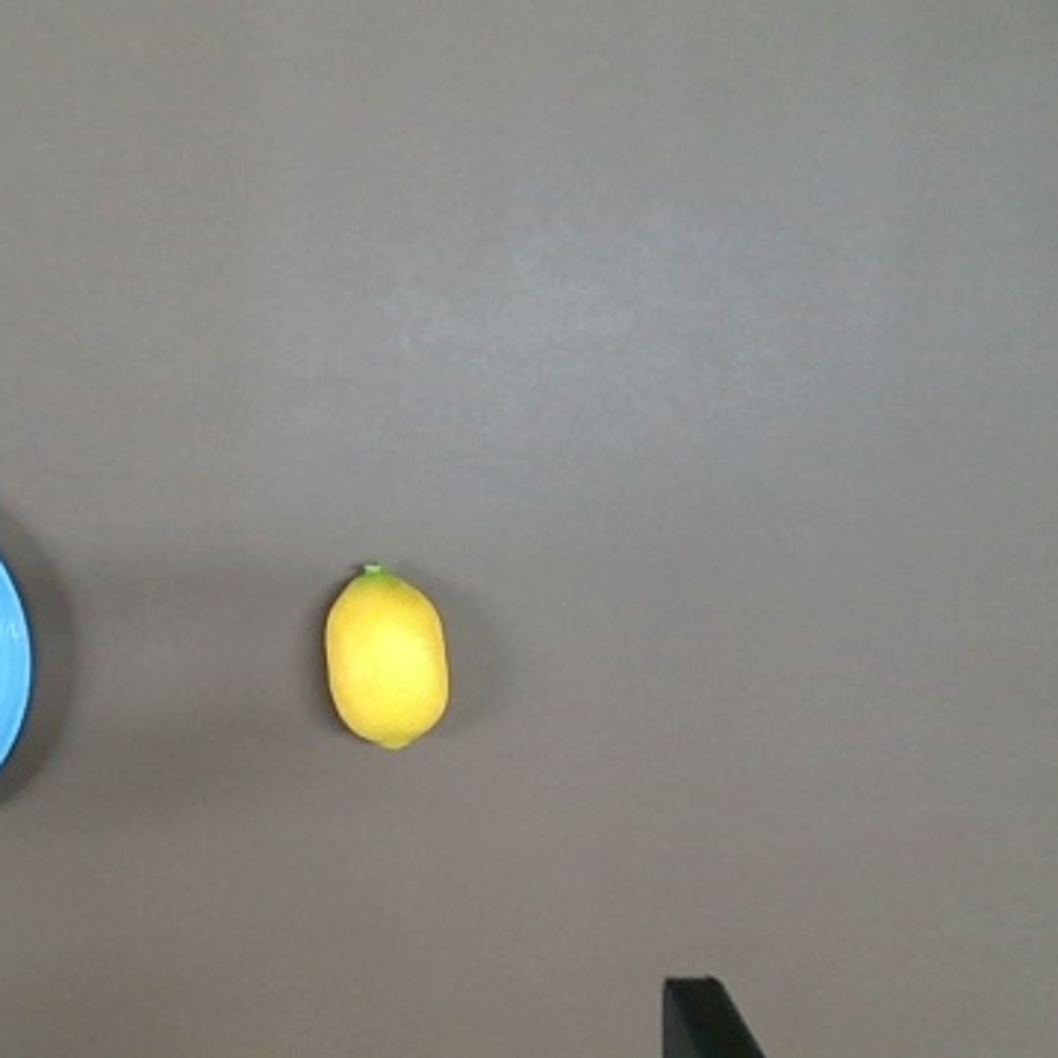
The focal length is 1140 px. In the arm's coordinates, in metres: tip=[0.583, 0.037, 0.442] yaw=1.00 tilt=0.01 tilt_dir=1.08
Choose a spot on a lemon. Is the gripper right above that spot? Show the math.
Lemon: pixel (387, 664)
Where the gripper would land: (365, 614)
Offset right in the image ~ 0.010 m
Offset up in the image ~ -0.022 m
Image right, in the arm's axes = (cos(yaw), sin(yaw)) = (cos(1.00), sin(1.00)) = (0.540, 0.841)
Image up, in the arm's axes = (-sin(yaw), cos(yaw)) = (-0.841, 0.540)
Move = offset right * image right + offset up * image up = 0.010 * (0.540, 0.841) + (-0.022) * (-0.841, 0.540) = (0.024, -0.003) m
Target = tip + move = (0.583, 0.037) + (0.024, -0.003) = (0.607, 0.034) m
Length of the move = sqrt(0.024**2 + (-0.003)**2) = 0.024 m
Lined up (within 0.02 m)? 0.024 >= 0.02, so no
